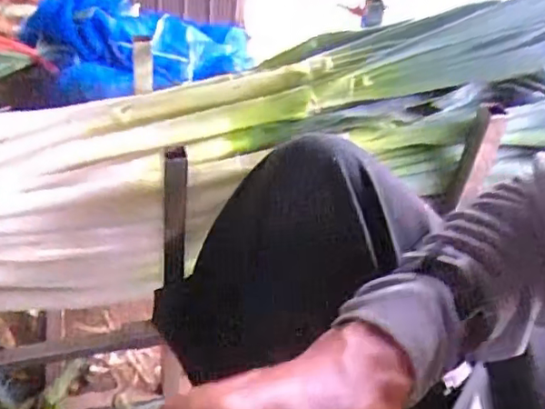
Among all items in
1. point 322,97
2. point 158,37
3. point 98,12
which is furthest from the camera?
point 158,37

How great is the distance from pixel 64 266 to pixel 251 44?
156.8 centimetres

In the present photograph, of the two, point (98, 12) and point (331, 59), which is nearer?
point (331, 59)

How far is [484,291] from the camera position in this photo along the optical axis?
32.5 cm

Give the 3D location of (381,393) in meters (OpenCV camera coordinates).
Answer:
(0.046, 0.079, 0.242)

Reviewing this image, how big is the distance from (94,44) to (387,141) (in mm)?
831

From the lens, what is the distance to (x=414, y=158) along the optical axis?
2.251 feet

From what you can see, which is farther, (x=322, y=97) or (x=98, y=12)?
(x=98, y=12)

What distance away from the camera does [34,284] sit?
2.177 ft

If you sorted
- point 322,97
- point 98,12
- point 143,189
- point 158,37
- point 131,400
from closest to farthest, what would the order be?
point 143,189, point 322,97, point 131,400, point 98,12, point 158,37

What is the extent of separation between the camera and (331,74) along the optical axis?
0.701 m

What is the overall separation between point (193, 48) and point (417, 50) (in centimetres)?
84.3

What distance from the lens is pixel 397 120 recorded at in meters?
0.660

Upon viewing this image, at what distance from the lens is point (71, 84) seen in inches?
46.91

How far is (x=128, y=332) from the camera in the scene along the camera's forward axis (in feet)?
2.273

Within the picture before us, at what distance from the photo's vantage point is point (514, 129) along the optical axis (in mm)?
685

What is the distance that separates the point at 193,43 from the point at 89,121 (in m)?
0.775

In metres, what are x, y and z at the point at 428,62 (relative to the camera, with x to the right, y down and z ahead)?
(0.181, -0.166, 0.682)

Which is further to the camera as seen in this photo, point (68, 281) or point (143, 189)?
point (68, 281)

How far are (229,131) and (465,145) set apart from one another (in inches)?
10.98

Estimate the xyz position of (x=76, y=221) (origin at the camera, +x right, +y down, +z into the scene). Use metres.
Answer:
(-0.213, 0.018, 0.623)

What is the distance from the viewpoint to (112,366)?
0.884 m

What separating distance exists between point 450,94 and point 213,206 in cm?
30.5
